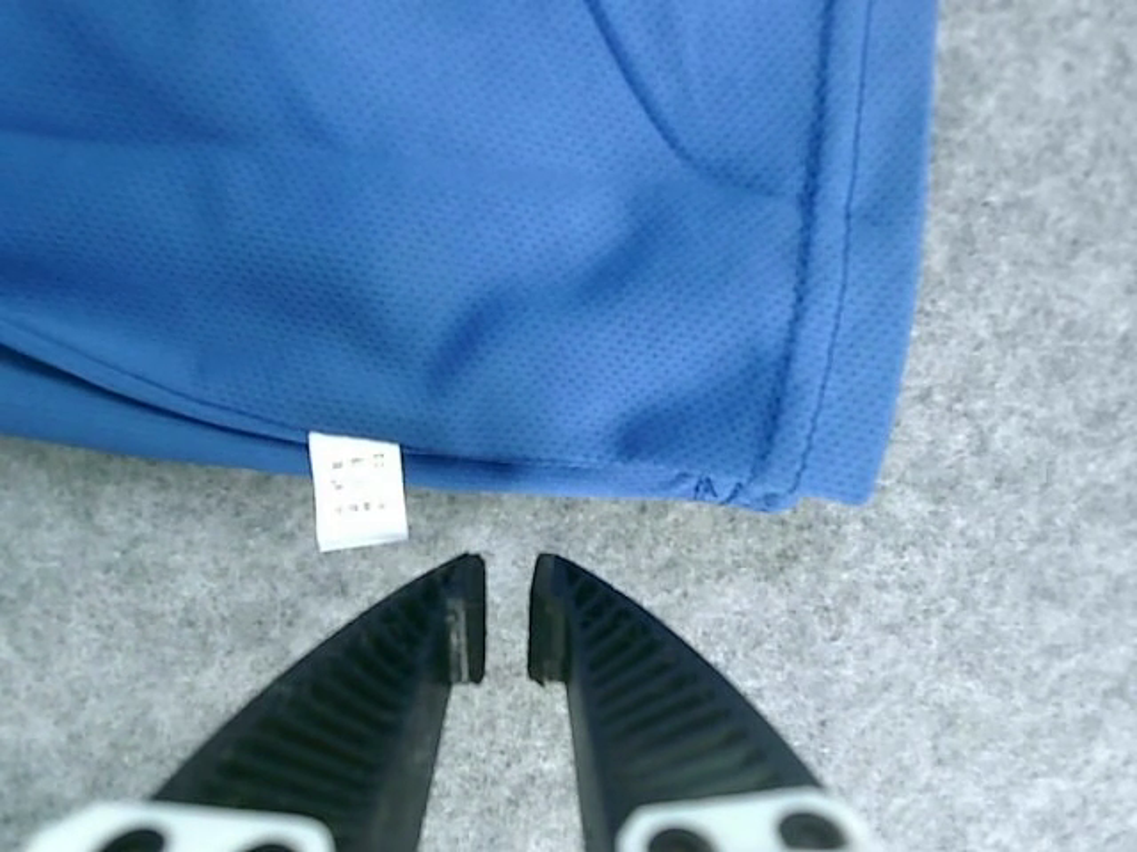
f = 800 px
Prompt: Judging from the image, how far is the small white tag near (x=357, y=471) from the blue cloth near (x=578, y=247)? Give it in centimetres. Just the number.
Response: 5.1

Prompt: How far from the camera would you say the small white tag near (x=357, y=471) is? Give it in centimetres. Just the number.
Response: 13.2

Prompt: Can you tell whether the small white tag near (x=357, y=471) is broader than 3 centimeters? Answer yes or no.
Response: no

Prompt: Give me the depth of the blue cloth near (x=578, y=247). Give it in centimetres. Just the number.
Response: 13.1

